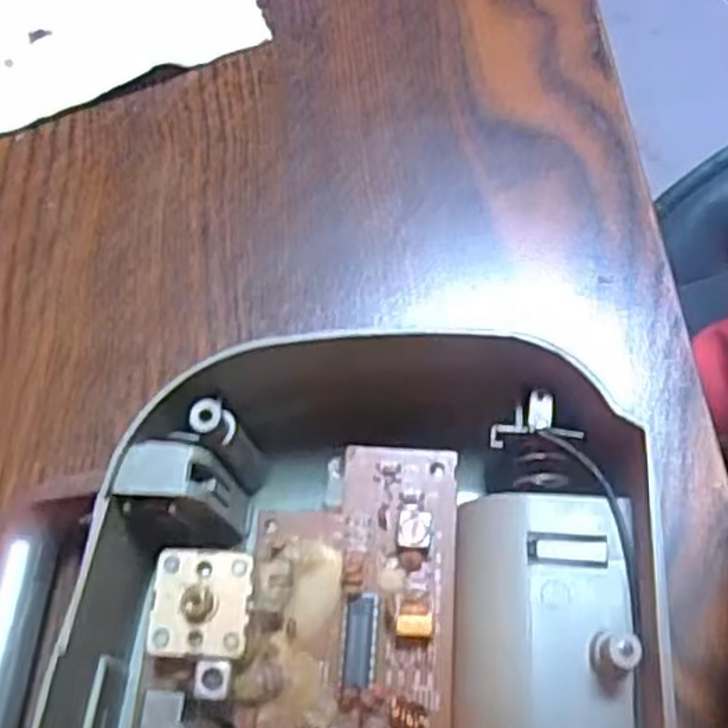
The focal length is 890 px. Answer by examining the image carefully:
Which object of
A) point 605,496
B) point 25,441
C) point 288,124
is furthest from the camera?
point 288,124

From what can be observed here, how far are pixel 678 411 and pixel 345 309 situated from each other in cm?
9.8

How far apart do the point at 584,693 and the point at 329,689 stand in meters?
0.055

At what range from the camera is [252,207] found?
274mm

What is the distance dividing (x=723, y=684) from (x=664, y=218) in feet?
1.045

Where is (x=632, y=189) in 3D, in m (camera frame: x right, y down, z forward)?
(0.084, -0.055, 0.270)

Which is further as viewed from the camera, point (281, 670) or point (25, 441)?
point (25, 441)

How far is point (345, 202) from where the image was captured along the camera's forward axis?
0.273 m

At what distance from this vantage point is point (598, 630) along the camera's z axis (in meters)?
0.185

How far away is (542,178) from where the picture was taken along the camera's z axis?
273mm

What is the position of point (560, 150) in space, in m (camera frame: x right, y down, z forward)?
(0.063, -0.068, 0.276)

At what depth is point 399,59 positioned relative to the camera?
0.950 ft

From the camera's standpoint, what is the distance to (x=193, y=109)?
0.942 feet

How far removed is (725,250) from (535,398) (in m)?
0.323

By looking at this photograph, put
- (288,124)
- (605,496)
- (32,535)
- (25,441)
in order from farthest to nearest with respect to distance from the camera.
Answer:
(288,124)
(25,441)
(32,535)
(605,496)

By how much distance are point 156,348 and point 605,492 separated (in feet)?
0.431

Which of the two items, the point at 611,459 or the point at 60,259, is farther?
the point at 60,259

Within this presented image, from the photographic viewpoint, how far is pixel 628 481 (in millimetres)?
198

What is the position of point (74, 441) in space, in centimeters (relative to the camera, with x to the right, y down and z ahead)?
(-7.9, 2.0, 24.9)

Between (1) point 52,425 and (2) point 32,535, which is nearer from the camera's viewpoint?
(2) point 32,535

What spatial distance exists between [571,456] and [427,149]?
0.398 feet

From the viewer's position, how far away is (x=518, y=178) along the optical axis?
10.76 inches

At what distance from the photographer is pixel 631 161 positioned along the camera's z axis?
27.4cm
